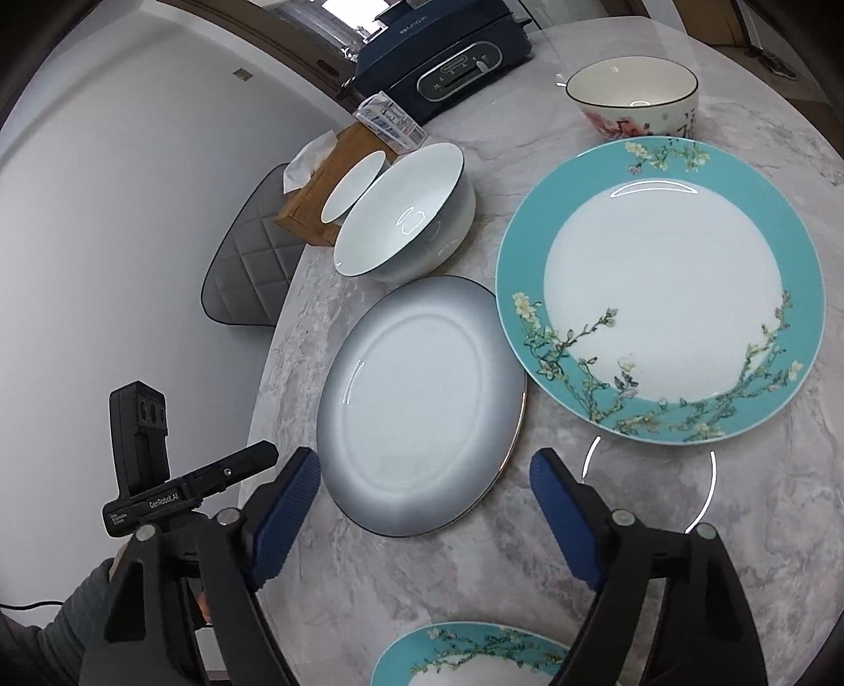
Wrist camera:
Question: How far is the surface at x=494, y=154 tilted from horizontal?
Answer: Approximately 0 deg.

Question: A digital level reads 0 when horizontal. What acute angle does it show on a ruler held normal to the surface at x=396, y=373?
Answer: Approximately 85 deg.

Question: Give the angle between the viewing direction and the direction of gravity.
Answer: Approximately 48 deg.

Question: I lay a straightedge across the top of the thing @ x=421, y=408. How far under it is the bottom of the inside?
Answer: Approximately 1.4 cm.

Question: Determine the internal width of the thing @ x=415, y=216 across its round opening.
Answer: Approximately 14.7 cm.

